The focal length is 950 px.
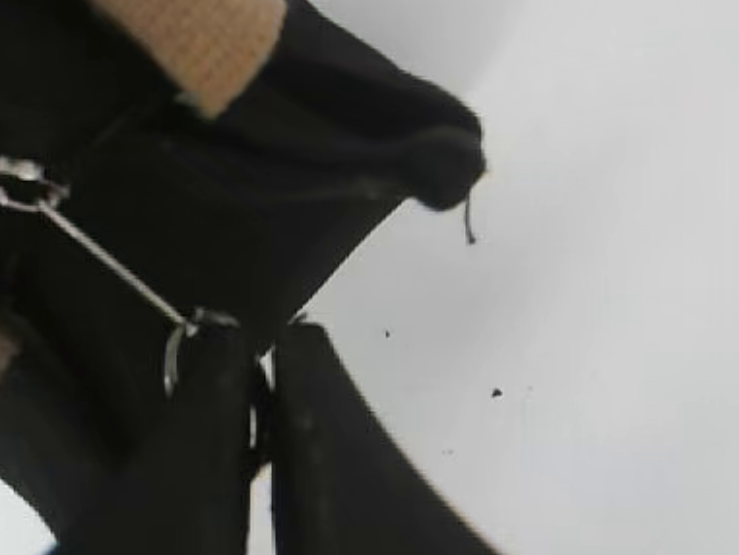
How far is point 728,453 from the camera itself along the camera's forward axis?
1.112 ft

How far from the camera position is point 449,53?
305mm

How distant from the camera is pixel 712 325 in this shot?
332 mm

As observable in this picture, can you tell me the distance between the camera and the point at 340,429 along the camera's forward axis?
0.308 feet

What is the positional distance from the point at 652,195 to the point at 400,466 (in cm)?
25.4

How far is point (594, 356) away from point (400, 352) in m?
0.07

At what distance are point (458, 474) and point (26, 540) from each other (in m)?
0.14

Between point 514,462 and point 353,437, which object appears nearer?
point 353,437

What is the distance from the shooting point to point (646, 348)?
329 mm

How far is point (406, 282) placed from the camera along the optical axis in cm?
31.3

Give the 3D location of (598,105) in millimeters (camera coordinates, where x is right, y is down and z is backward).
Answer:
(74, -56, -315)

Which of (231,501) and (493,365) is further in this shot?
(493,365)

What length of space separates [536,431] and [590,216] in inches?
2.88

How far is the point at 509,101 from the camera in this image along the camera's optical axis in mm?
310

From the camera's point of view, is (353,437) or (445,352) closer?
(353,437)

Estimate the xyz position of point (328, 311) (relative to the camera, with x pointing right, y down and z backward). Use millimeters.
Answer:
(-13, 11, -310)

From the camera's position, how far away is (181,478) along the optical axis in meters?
0.08
